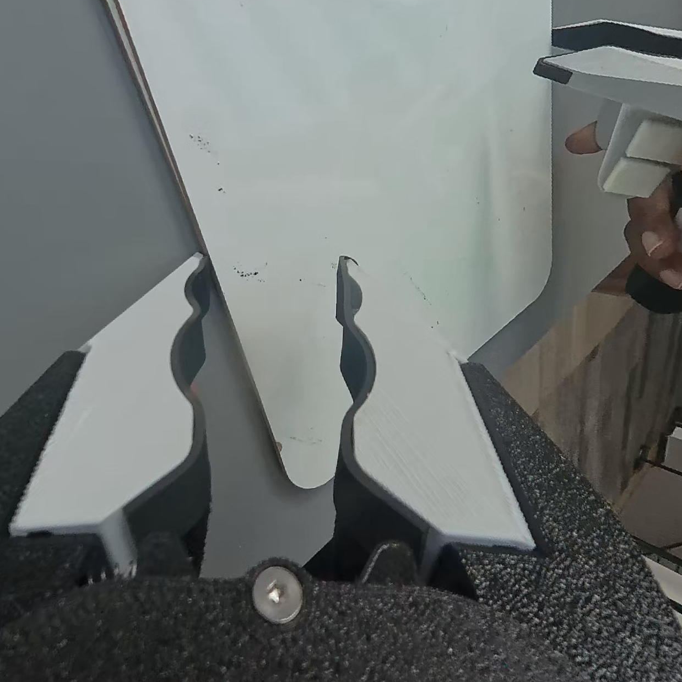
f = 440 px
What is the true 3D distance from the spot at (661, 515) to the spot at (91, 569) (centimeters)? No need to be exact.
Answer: 502
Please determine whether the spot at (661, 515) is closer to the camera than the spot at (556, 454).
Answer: No
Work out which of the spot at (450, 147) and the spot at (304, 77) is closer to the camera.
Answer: spot at (304, 77)
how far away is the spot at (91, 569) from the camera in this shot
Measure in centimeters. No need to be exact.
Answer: 6
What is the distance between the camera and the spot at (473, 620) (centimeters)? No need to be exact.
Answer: 6
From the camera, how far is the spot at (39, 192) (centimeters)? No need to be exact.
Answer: 10
